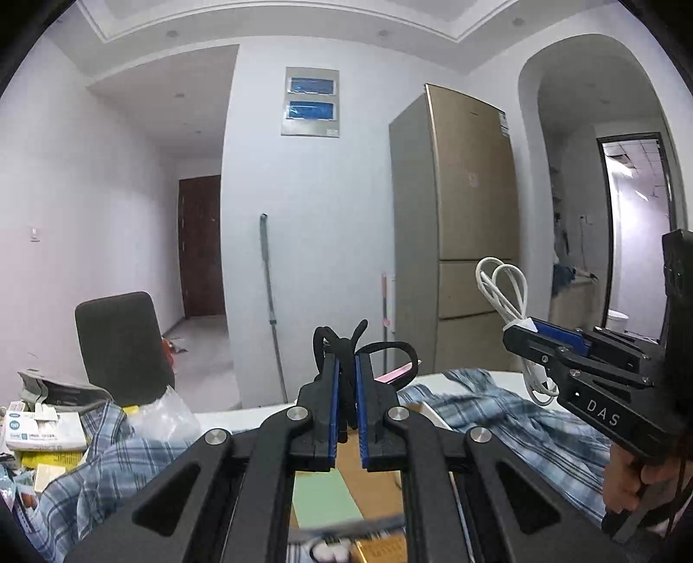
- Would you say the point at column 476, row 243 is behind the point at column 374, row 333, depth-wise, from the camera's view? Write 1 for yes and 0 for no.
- 0
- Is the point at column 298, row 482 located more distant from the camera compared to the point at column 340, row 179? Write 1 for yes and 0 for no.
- 0
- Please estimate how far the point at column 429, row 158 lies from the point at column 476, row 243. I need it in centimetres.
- It comes to 42.7 cm.
